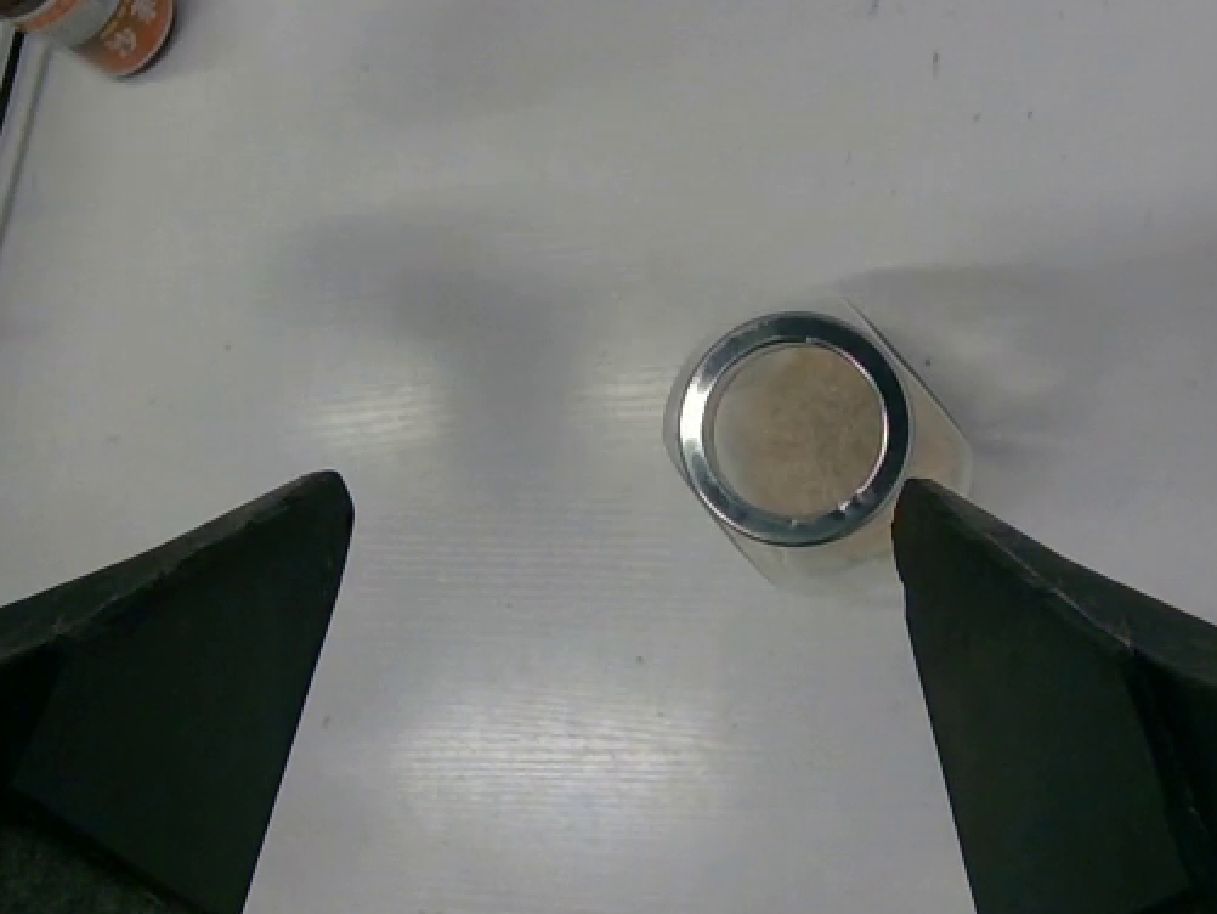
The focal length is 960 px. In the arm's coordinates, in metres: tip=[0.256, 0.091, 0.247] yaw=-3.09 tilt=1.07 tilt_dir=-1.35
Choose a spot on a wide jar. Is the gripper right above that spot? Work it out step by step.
Wide jar: pixel (795, 424)
Spot straight below the gripper: (773, 517)
Error right in the picture ~ 0.006 m
Error up in the picture ~ 0.027 m
Picture right, in the arm's axes = (cos(yaw), sin(yaw)) = (cos(-3.09), sin(-3.09)) = (-0.999, -0.052)
Picture up, in the arm's axes = (-sin(yaw), cos(yaw)) = (0.052, -0.999)
Move = error right * picture right + error up * picture up = 0.006 * (-0.999, -0.052) + 0.027 * (0.052, -0.999) = (-0.005, -0.027) m
Goal = tip + move = (0.256, 0.091) + (-0.005, -0.027) = (0.251, 0.064) m
Length of the move = sqrt((-0.005)**2 + (-0.027)**2) = 0.027 m
Lined up (within 0.02 m)? 0.027 >= 0.02, so no
